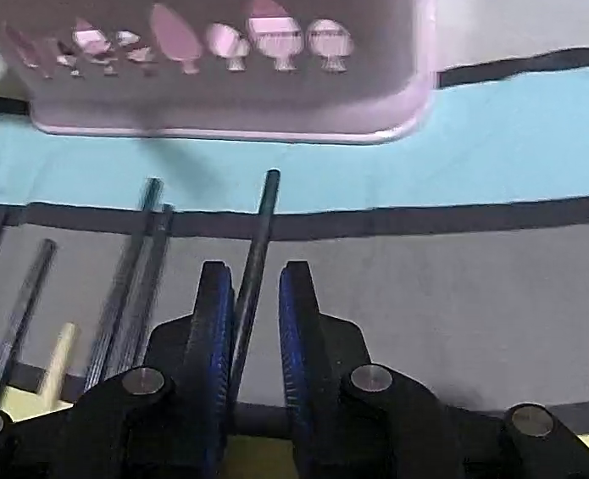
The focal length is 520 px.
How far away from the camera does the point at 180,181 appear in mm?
151

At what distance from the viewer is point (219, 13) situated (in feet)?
0.385

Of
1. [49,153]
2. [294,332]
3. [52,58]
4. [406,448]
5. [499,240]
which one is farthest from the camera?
[49,153]

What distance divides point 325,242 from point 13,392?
9.7 centimetres

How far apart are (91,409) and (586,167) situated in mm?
130

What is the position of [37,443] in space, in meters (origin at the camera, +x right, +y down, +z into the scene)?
(-0.039, 0.034, 0.071)

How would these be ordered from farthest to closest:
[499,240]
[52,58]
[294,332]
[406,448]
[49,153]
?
[49,153], [52,58], [499,240], [294,332], [406,448]

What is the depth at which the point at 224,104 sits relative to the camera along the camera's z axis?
0.148 m

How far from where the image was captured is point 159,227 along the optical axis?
14.5cm

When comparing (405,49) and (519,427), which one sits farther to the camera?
(405,49)

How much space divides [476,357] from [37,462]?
0.092 m

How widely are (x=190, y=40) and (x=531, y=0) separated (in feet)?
0.392

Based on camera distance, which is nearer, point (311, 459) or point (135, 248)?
point (311, 459)

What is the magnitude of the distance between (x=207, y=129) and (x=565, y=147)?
4.17 inches

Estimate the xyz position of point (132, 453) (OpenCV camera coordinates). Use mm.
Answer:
(-23, 32, 70)

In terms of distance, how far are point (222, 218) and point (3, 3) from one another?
91 mm

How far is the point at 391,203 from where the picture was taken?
135 mm

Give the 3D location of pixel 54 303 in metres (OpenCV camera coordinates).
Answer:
(-0.068, 0.020, 0.140)

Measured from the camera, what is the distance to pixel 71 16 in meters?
0.125

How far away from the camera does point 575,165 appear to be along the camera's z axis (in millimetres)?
127

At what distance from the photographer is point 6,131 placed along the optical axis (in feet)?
0.578

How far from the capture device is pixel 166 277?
13.8 centimetres

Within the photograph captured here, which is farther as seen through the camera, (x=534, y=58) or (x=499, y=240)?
(x=534, y=58)
